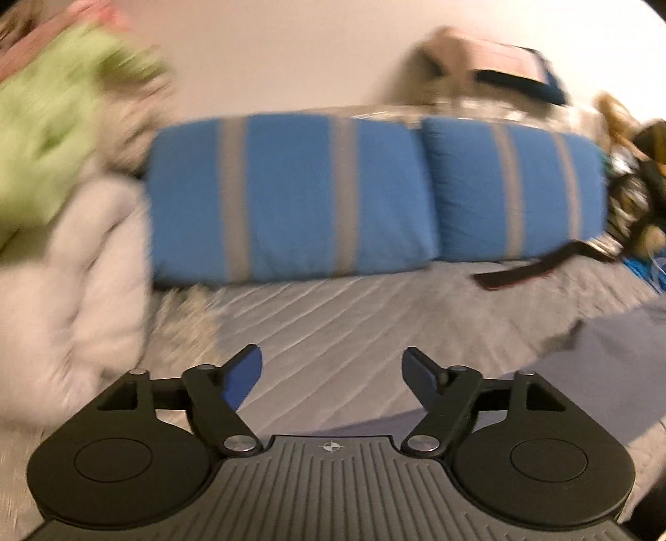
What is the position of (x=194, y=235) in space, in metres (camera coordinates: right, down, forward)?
(-0.245, -0.080, 0.518)

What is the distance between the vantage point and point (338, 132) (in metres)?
0.56

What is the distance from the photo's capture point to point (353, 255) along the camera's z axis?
0.60m

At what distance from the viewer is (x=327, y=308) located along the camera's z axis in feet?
1.80

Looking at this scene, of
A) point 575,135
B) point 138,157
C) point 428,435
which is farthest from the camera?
point 575,135

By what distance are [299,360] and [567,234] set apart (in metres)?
0.72

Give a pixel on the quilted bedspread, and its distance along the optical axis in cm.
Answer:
(316,328), 50.1 cm

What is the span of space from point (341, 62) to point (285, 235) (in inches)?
24.25

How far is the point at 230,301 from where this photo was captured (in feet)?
1.86

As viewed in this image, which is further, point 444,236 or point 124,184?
point 444,236

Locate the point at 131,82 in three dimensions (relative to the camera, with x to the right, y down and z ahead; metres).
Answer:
(-0.456, -0.452, 0.492)

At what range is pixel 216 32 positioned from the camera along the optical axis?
677mm

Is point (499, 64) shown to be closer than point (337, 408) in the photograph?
No

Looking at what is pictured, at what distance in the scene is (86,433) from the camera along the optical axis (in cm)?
4.9

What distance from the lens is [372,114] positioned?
2.192 feet

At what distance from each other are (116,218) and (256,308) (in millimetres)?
300

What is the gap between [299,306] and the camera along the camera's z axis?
0.55 m

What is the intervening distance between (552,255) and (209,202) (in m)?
0.77
